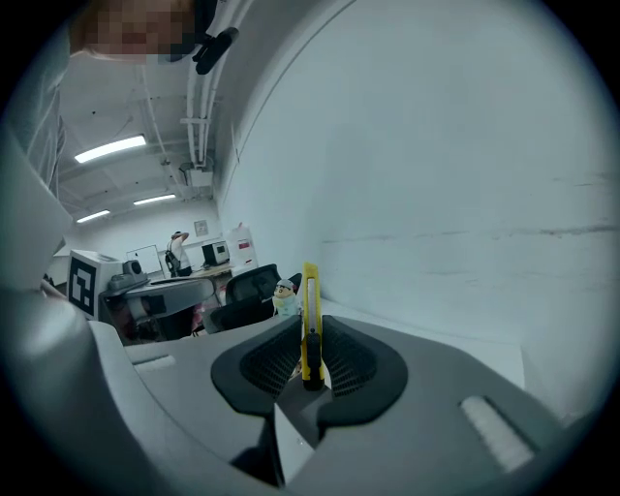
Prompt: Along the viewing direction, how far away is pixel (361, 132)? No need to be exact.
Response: roughly 0.39 m

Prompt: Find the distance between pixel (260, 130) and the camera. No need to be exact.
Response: roughly 0.96 m

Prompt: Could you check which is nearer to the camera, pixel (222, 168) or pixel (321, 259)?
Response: pixel (321, 259)

